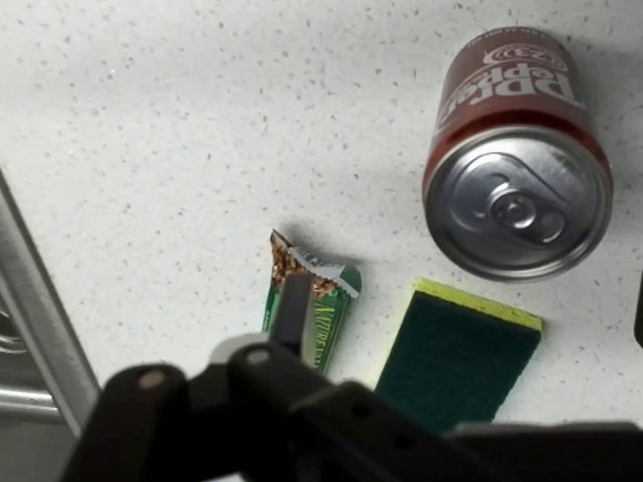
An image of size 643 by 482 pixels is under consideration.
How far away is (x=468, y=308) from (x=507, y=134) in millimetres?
175

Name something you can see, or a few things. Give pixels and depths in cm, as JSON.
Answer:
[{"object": "flat rectangular green-and-yellow sponge", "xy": [460, 356], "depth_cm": 33.2}, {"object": "green snack-bar wrapper", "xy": [328, 319], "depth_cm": 32.9}]

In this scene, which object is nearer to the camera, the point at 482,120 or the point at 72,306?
the point at 482,120

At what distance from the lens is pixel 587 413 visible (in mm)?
347

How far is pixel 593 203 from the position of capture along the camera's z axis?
0.160 metres

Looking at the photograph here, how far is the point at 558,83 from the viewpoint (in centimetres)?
18.4

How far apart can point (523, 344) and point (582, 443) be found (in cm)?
23.8

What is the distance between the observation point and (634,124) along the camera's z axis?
0.251 metres

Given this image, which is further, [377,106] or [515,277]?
[377,106]

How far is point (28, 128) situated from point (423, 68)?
216mm

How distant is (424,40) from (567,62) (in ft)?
0.205

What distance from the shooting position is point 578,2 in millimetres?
231

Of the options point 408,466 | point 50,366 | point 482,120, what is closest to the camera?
point 408,466

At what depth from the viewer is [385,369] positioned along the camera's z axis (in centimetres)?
35.2

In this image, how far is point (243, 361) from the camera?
116 mm

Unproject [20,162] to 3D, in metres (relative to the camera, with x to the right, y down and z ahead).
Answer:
(-0.169, -0.045, 0.350)

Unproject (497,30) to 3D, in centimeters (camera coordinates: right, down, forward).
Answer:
(7.2, -8.7, 24.2)

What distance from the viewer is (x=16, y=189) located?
363 millimetres
